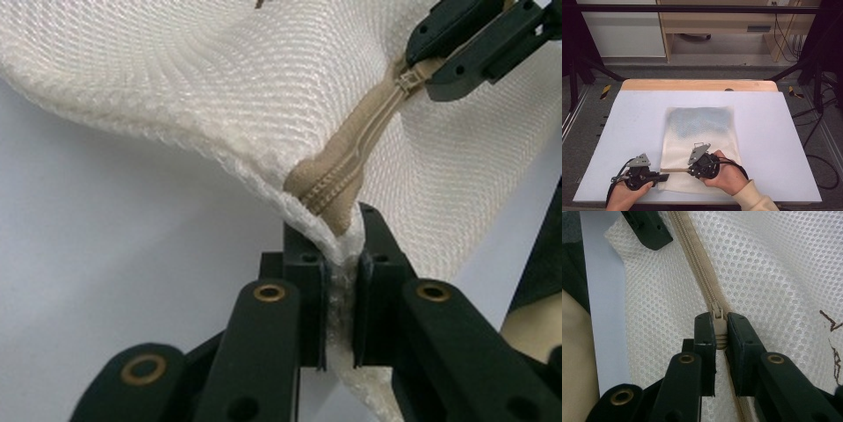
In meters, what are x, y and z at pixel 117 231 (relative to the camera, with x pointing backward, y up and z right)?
(-0.115, -0.006, -0.049)

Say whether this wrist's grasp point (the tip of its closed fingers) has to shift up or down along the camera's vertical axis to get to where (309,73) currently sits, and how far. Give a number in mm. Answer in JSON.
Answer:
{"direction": "up", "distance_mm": 45}

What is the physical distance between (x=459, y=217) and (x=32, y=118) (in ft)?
0.500

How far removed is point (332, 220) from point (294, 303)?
28 mm

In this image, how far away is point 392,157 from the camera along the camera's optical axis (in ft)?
0.459

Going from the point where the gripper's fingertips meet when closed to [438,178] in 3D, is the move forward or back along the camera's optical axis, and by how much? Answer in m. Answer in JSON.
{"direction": "forward", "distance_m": 0.039}

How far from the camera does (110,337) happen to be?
10.1 centimetres

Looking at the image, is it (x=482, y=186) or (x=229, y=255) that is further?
(x=482, y=186)

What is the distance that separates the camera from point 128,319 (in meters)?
0.105

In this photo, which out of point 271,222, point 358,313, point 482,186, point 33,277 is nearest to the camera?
point 358,313

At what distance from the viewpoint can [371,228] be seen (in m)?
0.089

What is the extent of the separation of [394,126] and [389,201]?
31 millimetres

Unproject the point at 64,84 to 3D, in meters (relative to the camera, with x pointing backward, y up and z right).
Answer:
(-0.100, 0.033, -0.057)

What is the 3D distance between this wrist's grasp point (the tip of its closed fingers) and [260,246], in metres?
0.020

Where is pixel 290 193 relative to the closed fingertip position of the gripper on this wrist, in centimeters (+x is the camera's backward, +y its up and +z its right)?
(2.5, 1.0, -1.1)

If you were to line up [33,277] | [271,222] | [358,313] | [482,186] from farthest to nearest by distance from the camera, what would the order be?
1. [482,186]
2. [271,222]
3. [33,277]
4. [358,313]

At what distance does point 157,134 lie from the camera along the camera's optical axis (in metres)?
0.092

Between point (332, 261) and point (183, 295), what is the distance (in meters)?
0.051

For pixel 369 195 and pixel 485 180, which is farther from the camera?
pixel 485 180

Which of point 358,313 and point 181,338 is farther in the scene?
point 181,338

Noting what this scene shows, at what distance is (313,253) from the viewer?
0.081 m

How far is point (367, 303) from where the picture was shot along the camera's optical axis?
0.242 ft

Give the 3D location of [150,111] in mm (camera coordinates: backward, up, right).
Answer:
(-91, 24, -31)

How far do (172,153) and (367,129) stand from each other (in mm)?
62

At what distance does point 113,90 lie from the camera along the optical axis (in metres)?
0.096

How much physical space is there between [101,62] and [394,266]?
10.3 centimetres

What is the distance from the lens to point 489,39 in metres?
0.122
